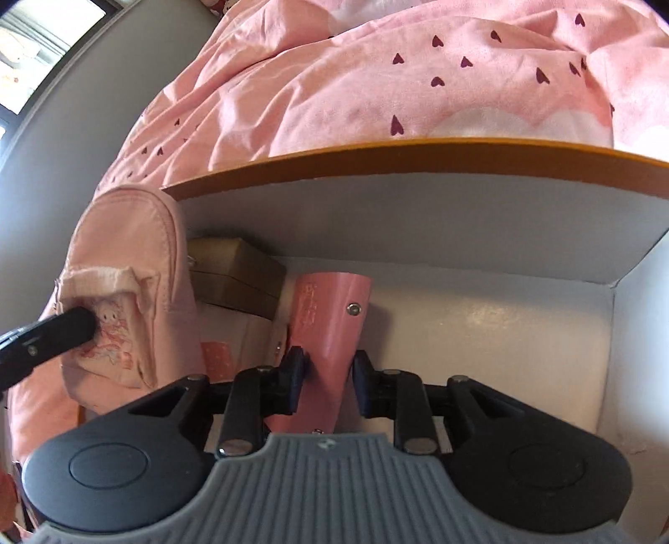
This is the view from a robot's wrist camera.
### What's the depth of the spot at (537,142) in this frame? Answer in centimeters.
6.8 centimeters

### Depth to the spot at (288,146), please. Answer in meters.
0.241 meters

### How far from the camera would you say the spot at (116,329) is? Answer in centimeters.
11.5 centimeters

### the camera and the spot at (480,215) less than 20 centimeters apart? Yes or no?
yes

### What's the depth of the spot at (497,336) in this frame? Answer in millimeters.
160 millimeters

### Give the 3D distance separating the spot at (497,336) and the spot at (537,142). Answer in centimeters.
12.1 centimeters

